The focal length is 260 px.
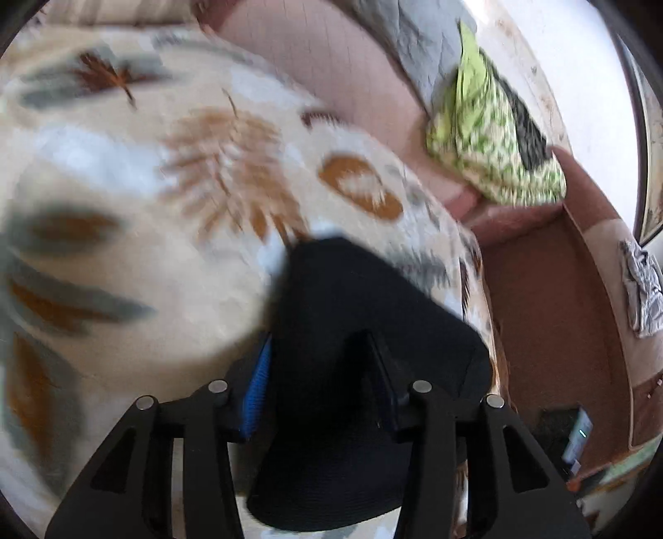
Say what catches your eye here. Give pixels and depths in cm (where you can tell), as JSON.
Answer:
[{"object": "grey cloth", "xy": [414, 32]}, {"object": "black pants", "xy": [353, 328], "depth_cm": 13.1}, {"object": "green patterned cushion", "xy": [497, 137], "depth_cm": 35.0}]

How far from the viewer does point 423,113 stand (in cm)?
40.4

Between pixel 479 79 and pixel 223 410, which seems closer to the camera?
pixel 223 410

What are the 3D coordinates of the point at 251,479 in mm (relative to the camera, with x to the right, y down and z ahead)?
(-32, 101, 90)

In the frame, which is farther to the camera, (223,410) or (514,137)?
(514,137)

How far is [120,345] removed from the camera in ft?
0.27

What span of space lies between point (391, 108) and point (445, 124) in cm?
10.8

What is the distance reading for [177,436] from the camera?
0.204 feet

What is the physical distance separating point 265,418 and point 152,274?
9.0 cm

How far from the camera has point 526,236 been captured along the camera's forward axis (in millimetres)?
583

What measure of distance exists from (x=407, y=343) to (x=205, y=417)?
0.12 m

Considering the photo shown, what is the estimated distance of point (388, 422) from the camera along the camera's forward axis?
7.2 centimetres

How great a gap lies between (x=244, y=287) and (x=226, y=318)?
0.066 ft

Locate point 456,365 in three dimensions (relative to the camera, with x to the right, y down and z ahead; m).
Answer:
(0.103, 0.070, 0.161)

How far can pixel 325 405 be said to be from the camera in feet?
0.35

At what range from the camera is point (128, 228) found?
10.3 cm

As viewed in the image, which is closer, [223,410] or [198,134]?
[223,410]

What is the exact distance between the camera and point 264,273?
14.2cm
